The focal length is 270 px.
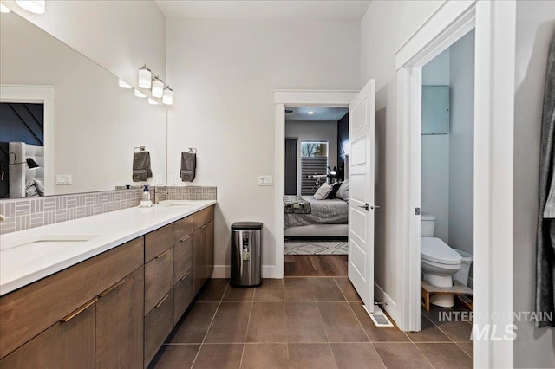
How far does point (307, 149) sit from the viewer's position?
25.6ft

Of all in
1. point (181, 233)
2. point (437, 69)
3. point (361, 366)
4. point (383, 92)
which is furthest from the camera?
point (437, 69)

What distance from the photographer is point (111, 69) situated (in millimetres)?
2229

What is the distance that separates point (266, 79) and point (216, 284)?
7.89 ft

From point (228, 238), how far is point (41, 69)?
89.0 inches

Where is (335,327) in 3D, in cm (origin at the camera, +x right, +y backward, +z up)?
(45, -214, -112)

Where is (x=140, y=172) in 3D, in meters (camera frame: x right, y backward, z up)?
(-1.36, -2.71, 0.12)

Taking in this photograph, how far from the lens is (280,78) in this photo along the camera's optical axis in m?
3.21

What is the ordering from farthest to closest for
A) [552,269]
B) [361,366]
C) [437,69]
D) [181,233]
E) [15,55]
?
[437,69], [181,233], [361,366], [15,55], [552,269]

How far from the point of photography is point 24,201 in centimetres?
146

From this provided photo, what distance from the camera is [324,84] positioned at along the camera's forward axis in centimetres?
320

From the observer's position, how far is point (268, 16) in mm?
3119

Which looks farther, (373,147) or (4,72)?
(373,147)

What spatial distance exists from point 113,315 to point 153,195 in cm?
196

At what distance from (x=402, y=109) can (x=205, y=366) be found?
2.23 metres

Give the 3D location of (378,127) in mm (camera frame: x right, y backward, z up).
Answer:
(986, -2674, 555)

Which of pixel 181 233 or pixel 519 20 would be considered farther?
pixel 181 233

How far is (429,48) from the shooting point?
181 centimetres

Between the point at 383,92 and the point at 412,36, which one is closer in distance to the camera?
the point at 412,36

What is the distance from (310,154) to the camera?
780cm

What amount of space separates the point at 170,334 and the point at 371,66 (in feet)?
10.0

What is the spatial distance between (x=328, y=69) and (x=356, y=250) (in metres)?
2.07

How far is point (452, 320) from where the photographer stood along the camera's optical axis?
7.45 feet
